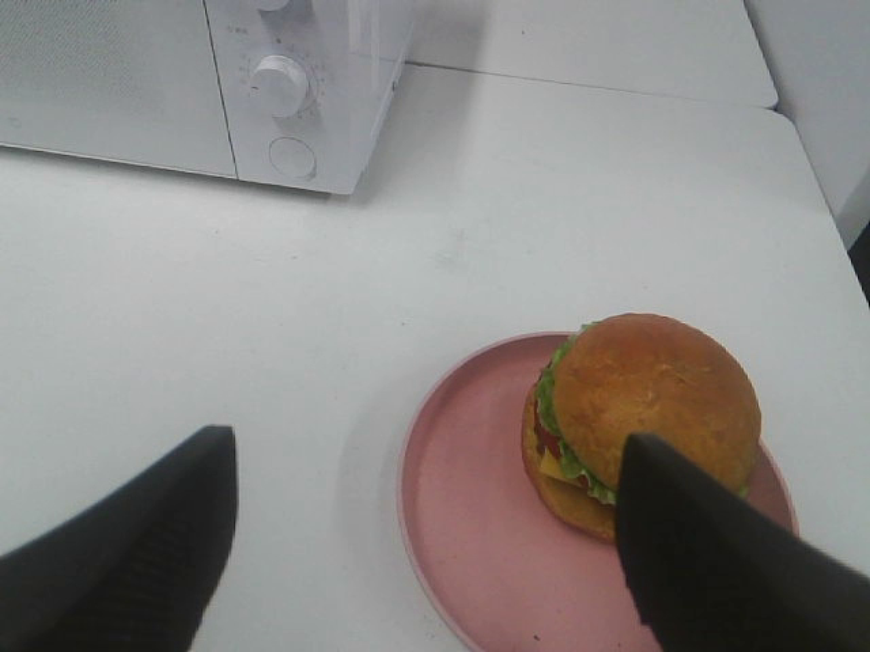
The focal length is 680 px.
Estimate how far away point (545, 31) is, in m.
0.750
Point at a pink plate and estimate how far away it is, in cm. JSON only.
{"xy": [462, 531], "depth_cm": 35.4}
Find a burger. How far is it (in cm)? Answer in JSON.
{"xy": [639, 414], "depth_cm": 28.9}
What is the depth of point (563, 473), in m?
0.324
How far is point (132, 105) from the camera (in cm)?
49.8
